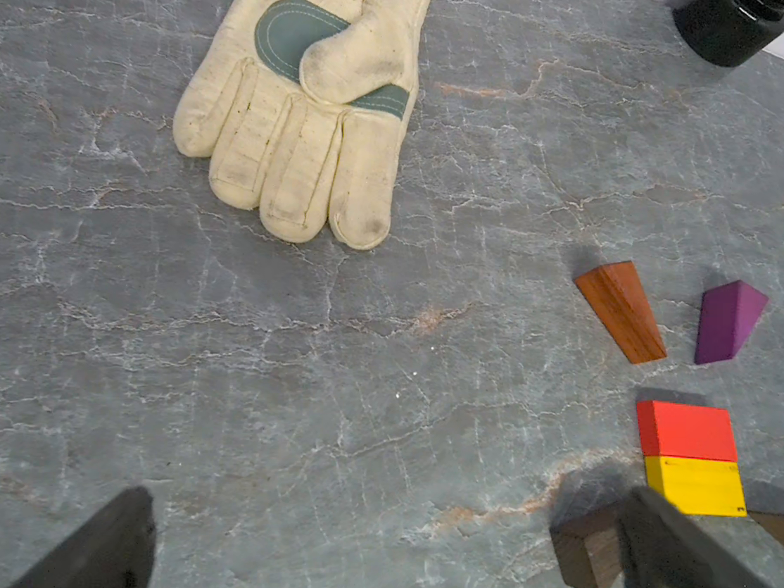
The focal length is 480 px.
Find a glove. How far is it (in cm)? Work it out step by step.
Position in the image: (302, 89)
Edge pixels: (214, 38), (409, 114)
Size in the image = sqrt((409 - 214)**2 + (114 - 38)**2) = 209 px
Real size ~ 13.3 cm
Distance = focal length * real size / size in the image = 480 * 13.3 / 209 = 30.5 cm
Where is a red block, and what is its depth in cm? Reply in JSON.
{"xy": [678, 429], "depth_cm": 29.3}
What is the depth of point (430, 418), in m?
0.268
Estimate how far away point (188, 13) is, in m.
0.315
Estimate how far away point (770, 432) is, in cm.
33.1
